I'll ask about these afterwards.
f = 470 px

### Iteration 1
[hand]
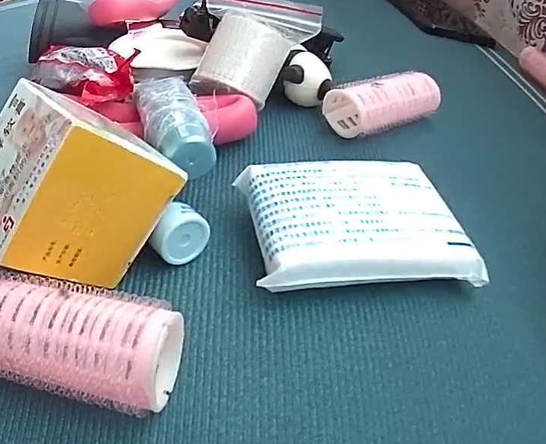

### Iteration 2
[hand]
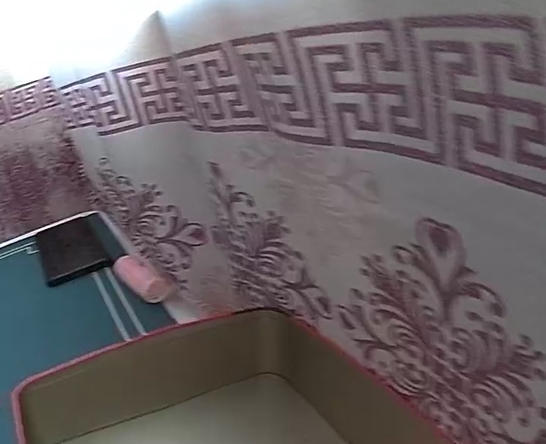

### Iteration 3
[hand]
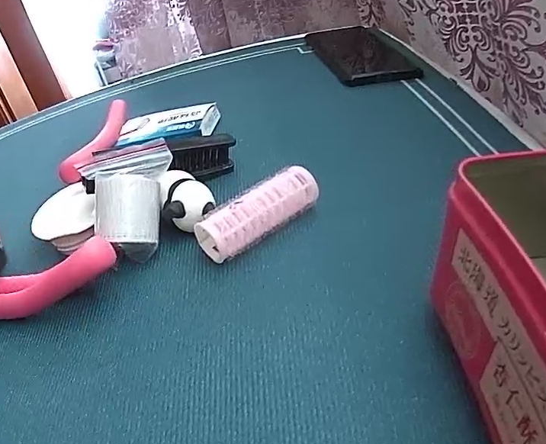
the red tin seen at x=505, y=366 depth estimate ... 13.0 centimetres.
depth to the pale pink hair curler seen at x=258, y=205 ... 24.9 centimetres.
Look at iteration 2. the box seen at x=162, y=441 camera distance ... 26.0 centimetres.
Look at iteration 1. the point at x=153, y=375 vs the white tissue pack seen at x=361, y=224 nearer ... The point at x=153, y=375.
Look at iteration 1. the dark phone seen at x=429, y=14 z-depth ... 42.5 centimetres.
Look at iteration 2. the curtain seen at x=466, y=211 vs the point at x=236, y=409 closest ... The curtain seen at x=466, y=211.
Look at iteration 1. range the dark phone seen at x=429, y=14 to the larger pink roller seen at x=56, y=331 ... 45.7 centimetres.
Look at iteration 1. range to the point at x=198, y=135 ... 15.3 centimetres.
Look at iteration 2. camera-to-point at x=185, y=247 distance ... 38.1 centimetres.
